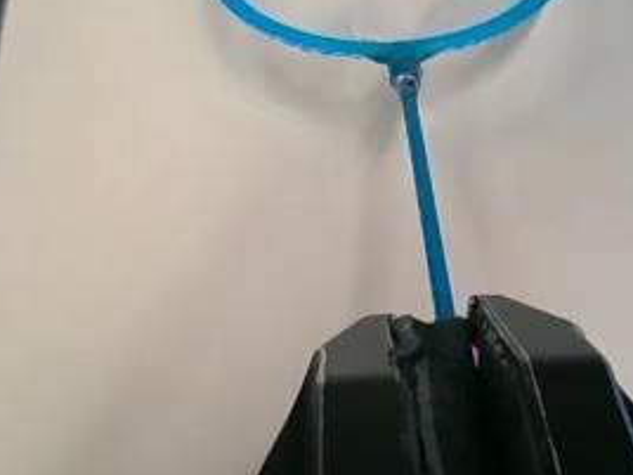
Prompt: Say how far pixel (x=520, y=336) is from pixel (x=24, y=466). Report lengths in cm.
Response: Roughly 10.7 centimeters.

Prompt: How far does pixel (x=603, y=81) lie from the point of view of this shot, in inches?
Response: Roughly 7.1 inches.

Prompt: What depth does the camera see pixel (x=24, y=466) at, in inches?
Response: Roughly 6.1 inches.

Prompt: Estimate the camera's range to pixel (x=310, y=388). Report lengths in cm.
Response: Roughly 7.4 centimeters.

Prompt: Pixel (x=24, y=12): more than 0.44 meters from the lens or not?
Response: No.

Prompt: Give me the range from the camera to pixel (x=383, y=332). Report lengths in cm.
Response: Roughly 8.3 centimeters.

